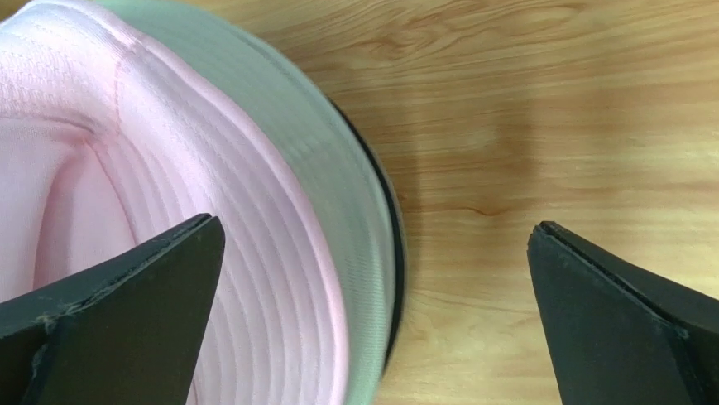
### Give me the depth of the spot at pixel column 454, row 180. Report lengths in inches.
Its depth is about 13.2 inches.

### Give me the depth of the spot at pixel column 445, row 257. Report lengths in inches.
Its depth is about 13.4 inches.

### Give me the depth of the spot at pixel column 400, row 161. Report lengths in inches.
Its depth is about 13.8 inches.

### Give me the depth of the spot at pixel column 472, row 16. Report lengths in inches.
Its depth is about 12.8 inches.

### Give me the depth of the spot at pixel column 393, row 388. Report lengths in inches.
Its depth is about 14.2 inches.

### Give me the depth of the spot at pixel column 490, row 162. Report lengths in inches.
Its depth is about 12.8 inches.

